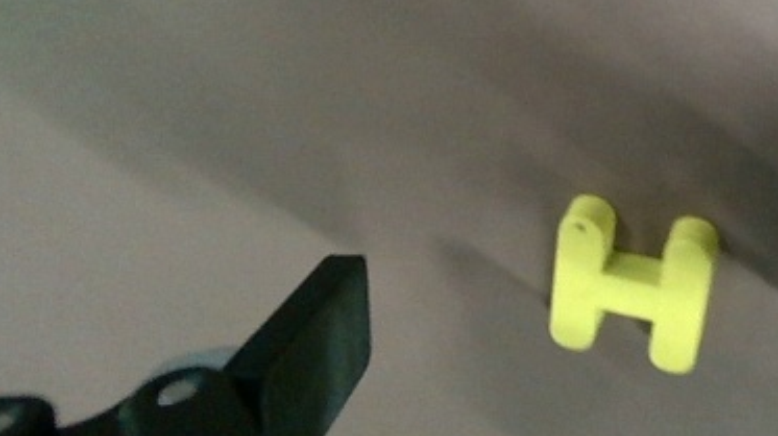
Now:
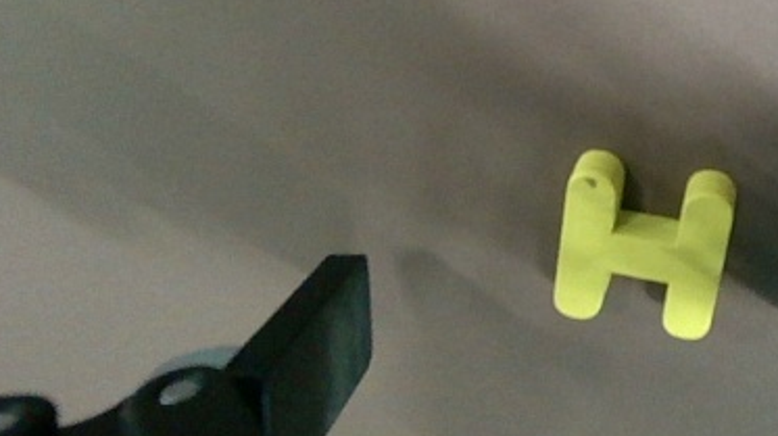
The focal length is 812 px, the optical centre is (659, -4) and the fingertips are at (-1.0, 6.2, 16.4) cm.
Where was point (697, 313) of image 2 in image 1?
[682, 349]
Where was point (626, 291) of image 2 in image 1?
[616, 325]
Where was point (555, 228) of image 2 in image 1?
[553, 264]
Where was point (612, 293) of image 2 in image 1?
[603, 327]
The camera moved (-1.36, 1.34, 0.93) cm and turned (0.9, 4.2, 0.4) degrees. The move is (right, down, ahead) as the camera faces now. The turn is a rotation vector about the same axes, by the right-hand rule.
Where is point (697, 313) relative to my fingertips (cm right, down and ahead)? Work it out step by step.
Same point in image 1: (682, 349)
Lens distortion: small
Without the rotation = (682, 349) rotated by (-0.9, -4.2, -0.4) degrees = (625, 364)
Parallax in x = 625 - 697 = -72 px
Pixels from centre = 625 - 659 = -34 px
Depth = (focal length * move right - pixels from centre * move ahead) / parallax = (812 * (-1.36) - (-34) * 0.93) / (-72) = (-1104.32 - (-31.62)) / (-72) = -1072.7 / (-72) = 14.9 cm
Right of the camera = (x - centre x) * depth / focal length = (697 - 659) * 14.9 / 812 = 0.7 cm
Down from the camera = (y - centre y) * depth / focal length = (313 - (-4)) * 14.9 / 812 = 5.8 cm
From the fingertips = (right, down, depth) - fingertips = (0.7, 5.8, 14.9) - (-1.0, 6.2, 16.4) = (1.7, -0.4, -1.5) cm
If I closed now, would that point be between the fingertips? yes
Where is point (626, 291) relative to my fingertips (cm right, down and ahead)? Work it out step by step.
Same point in image 1: (616, 325)
Lens distortion: small
Without the rotation = (616, 325) rotated by (-0.9, -4.2, -0.4) degrees = (558, 343)
Parallax in x = 558 - 626 = -68 px
Pixels from centre = 558 - 659 = -101 px
Depth = (focal length * move right - pixels from centre * move ahead) / parallax = (812 * (-1.36) - (-101) * 0.93) / (-68) = (-1104.32 - (-93.93)) / (-68) = -1010.39 / (-68) = 14.9 cm
Right of the camera = (x - centre x) * depth / focal length = (626 - 659) * 14.9 / 812 = -0.6 cm
Down from the camera = (y - centre y) * depth / focal length = (291 - (-4)) * 14.9 / 812 = 5.4 cm
From the fingertips = (right, down, depth) - fingertips = (-0.6, 5.4, 14.9) - (-1.0, 6.2, 16.4) = (0.4, -0.8, -1.5) cm
If I closed now, would that point be between the fingertips? yes
